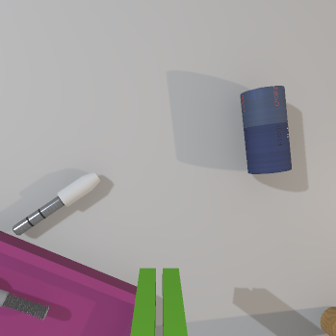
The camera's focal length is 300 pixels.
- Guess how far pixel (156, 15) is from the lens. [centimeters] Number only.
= 18.4
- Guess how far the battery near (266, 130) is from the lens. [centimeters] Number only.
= 17.7
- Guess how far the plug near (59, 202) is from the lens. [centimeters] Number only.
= 16.5
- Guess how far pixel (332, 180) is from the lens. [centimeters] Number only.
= 21.7
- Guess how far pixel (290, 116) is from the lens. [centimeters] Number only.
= 20.8
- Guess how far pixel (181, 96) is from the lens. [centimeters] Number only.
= 18.9
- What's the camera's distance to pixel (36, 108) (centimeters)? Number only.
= 16.9
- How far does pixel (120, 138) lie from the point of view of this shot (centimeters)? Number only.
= 18.0
